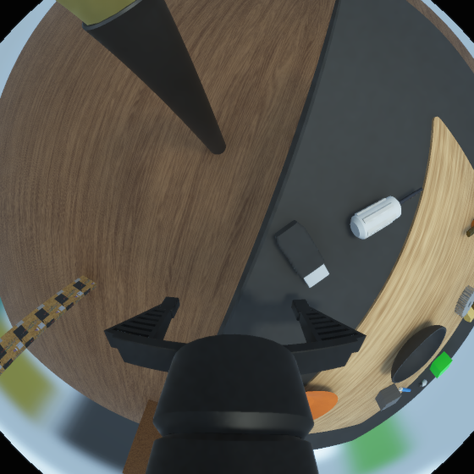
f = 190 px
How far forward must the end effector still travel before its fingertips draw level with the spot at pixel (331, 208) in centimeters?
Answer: 1.4 cm
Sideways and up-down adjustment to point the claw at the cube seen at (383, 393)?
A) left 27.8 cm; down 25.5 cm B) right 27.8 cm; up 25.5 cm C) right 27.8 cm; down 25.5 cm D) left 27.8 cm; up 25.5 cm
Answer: C
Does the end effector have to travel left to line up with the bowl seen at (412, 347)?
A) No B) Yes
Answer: A
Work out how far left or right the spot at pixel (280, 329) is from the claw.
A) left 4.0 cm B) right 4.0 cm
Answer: B
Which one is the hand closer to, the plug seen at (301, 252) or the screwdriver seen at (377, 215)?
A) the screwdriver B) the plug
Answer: B
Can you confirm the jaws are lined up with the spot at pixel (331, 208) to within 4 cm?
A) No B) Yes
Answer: A
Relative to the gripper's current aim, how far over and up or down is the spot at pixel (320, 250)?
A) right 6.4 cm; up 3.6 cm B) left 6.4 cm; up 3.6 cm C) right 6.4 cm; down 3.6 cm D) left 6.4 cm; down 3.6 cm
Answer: A
